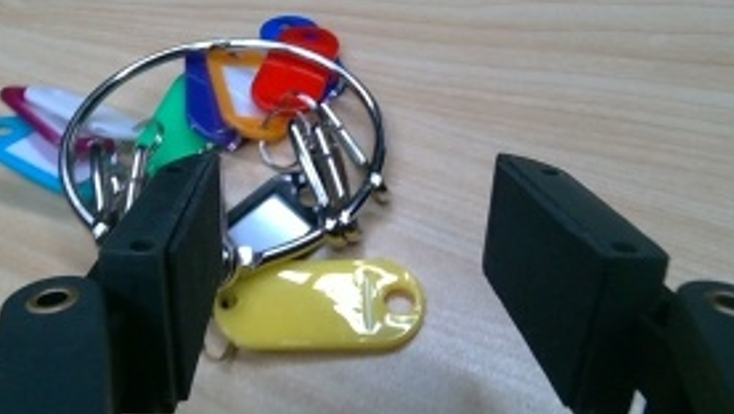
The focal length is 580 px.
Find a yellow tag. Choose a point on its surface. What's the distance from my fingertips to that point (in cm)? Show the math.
Where the fingertips would meet: pixel (354, 211), depth ≈ 11.2 cm
Yellow tag: pixel (311, 303), depth ≈ 13.0 cm
Ahead = object depth - fingertip depth = 13.0 - 11.2 = 1.8 cm
Right of the fingertips ≈ -0.8 cm
Down from the fingertips ≈ 2.2 cm
Distance = √(ahead² + right² + down²) = √(1.8² + (-0.8)² + 2.2²) = 3.0 cm
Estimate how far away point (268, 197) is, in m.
0.15
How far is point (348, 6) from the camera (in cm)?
21.7
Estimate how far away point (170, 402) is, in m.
0.07
